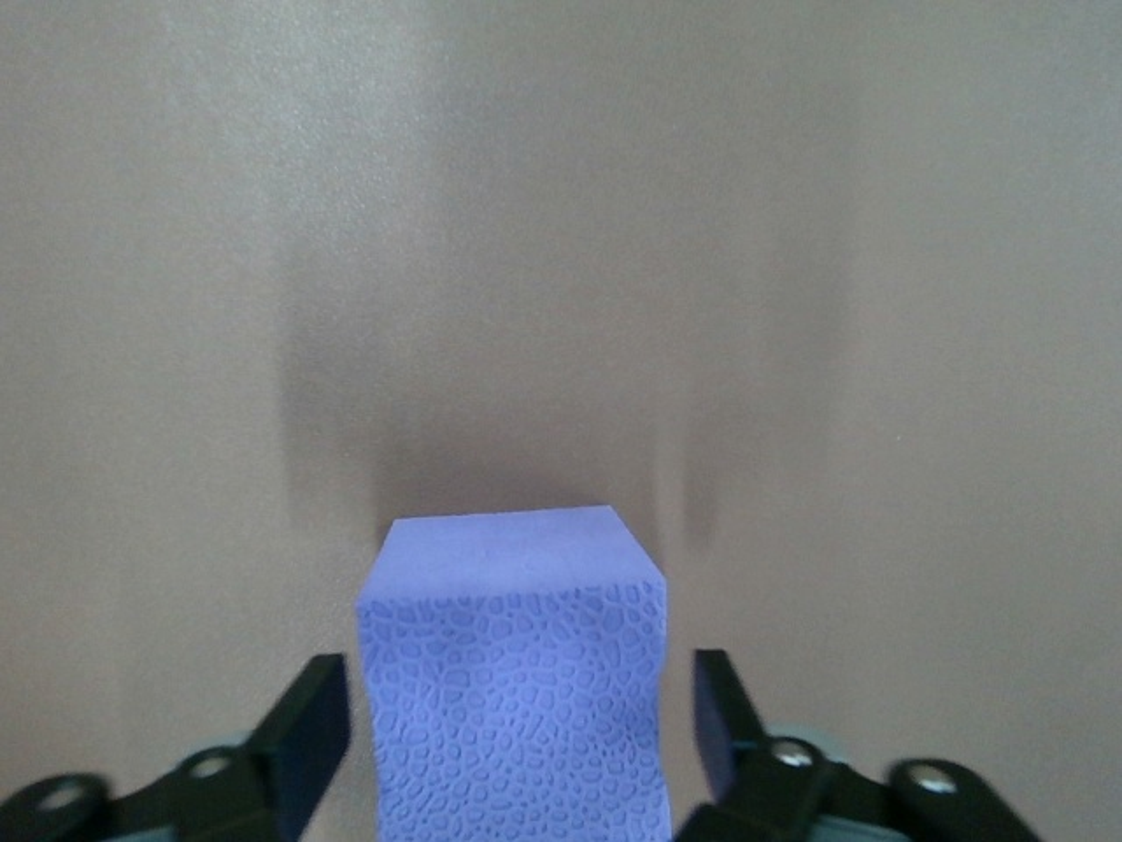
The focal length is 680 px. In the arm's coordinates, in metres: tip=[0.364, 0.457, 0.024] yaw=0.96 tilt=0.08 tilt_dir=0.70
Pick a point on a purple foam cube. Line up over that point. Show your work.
Purple foam cube: pixel (512, 630)
Spot straight below the gripper: (520, 670)
Error right in the image ≈ -0.002 m
Error up in the image ≈ 0.025 m
Image right, in the arm's axes = (cos(yaw), sin(yaw)) = (cos(0.96), sin(0.96)) = (0.574, 0.819)
Image up, in the arm's axes = (-sin(yaw), cos(yaw)) = (-0.819, 0.574)
Move = error right × image right + error up × image up = -0.002 × (0.574, 0.819) + 0.025 × (-0.819, 0.574) = (-0.022, 0.013) m
New position = tip + move = (0.364, 0.457) + (-0.022, 0.013) = (0.342, 0.470) m
Distance to move = √((-0.022)² + 0.013²) = 0.026 m
Already lined up (within 0.02 m)? 0.026 ≥ 0.02, so no
